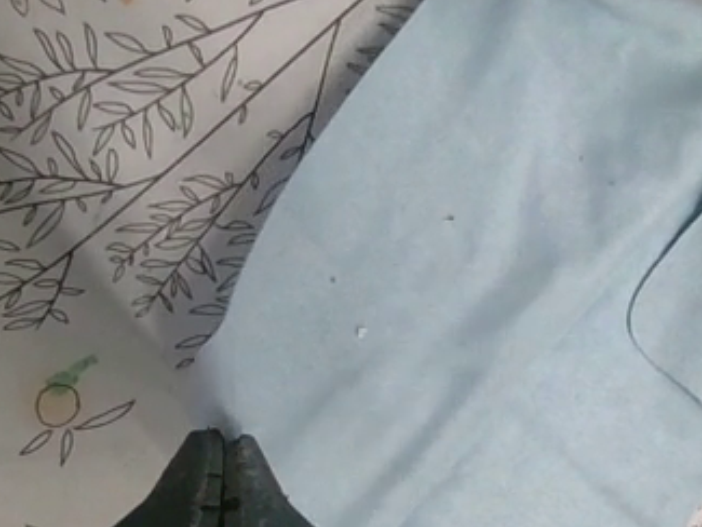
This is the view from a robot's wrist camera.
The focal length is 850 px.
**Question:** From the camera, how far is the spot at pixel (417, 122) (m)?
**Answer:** 0.16 m

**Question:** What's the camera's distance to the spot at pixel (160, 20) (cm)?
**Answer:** 14 cm

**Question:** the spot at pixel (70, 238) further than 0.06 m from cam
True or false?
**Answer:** True

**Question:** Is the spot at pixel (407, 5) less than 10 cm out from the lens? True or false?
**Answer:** False

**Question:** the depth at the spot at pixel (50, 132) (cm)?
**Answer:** 14 cm

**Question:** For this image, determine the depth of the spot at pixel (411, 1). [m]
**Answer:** 0.16 m

